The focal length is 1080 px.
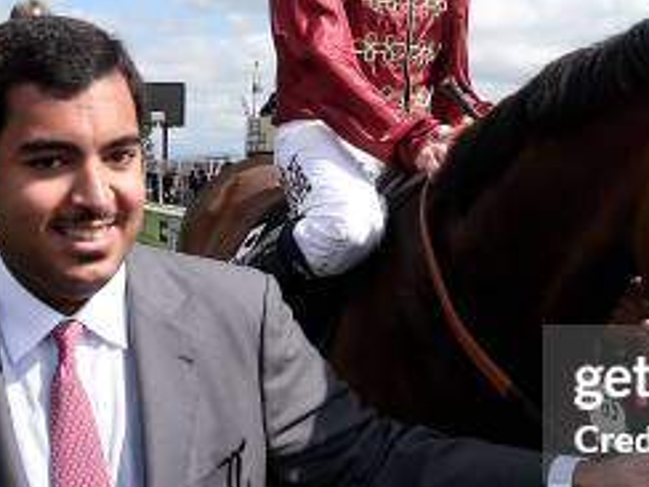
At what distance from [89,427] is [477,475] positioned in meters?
0.57

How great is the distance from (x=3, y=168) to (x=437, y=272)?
1235mm

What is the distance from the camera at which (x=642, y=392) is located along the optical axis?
204 cm

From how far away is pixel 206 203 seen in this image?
5.64m

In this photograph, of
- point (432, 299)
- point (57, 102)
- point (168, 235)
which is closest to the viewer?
point (57, 102)

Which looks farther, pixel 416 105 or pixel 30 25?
pixel 416 105

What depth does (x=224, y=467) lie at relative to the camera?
149cm

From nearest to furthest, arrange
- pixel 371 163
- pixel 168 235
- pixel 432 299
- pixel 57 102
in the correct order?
pixel 57 102
pixel 432 299
pixel 371 163
pixel 168 235

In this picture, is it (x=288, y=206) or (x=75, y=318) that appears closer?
(x=75, y=318)

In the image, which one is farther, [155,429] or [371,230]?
[371,230]

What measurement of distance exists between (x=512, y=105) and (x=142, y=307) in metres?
1.11

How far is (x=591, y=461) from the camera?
1.54 metres

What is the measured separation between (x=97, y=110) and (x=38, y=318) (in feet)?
0.93

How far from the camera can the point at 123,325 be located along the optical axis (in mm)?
1495

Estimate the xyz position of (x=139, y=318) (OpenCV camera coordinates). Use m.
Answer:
(-0.25, 0.10, 1.49)

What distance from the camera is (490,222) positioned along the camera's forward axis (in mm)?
2313

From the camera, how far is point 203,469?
1.45 meters

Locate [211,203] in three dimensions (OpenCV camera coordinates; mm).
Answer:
(-573, -206, 5579)

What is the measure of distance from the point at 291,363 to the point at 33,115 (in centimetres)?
54

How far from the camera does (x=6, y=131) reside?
1369 mm

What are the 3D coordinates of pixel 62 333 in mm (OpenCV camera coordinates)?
(-337, 116, 1429)

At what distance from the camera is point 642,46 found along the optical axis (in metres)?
2.03

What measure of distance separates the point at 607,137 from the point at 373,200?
0.89 m
